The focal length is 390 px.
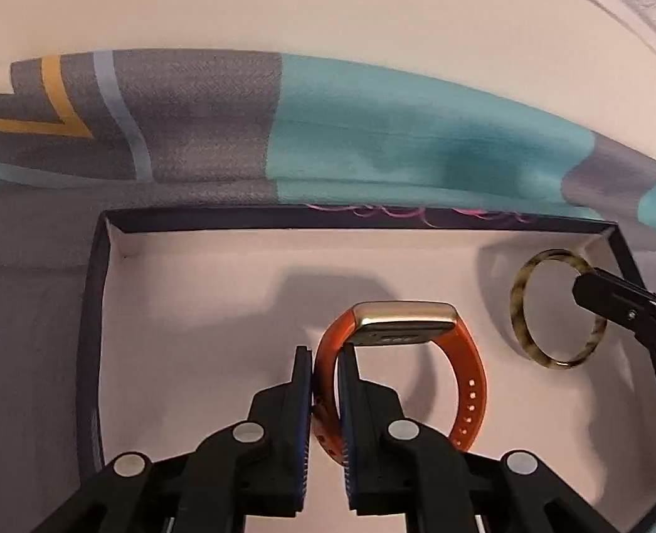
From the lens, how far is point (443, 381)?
0.510 ft

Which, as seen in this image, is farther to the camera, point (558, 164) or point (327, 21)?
point (558, 164)

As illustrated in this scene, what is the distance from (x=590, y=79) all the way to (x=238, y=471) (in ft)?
1.027

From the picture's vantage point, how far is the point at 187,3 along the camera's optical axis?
0.141 metres

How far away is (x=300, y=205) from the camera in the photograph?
144mm

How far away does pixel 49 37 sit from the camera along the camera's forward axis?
0.129m

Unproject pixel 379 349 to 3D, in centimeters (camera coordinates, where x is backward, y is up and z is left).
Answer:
(-15.5, -3.4, -2.1)

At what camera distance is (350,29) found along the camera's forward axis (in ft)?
0.563

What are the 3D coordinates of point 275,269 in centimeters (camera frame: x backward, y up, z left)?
(-15.8, -0.1, 2.1)

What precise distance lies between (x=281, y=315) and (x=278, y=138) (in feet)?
0.336

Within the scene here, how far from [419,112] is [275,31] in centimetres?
9.2

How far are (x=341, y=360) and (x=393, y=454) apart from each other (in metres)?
0.042

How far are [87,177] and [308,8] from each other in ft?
0.495

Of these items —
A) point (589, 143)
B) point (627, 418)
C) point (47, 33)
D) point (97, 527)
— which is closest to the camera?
point (97, 527)

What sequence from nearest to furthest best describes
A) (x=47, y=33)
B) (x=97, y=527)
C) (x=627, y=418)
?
(x=97, y=527)
(x=47, y=33)
(x=627, y=418)

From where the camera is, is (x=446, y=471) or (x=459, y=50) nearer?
(x=446, y=471)

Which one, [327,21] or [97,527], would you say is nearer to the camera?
[97,527]

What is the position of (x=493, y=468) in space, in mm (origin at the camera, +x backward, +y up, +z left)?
(-70, -44, -36)

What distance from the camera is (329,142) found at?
0.209m

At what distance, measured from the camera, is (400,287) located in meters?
0.171

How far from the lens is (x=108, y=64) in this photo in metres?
0.143

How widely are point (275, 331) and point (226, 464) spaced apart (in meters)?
0.081

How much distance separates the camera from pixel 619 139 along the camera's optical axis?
272 millimetres
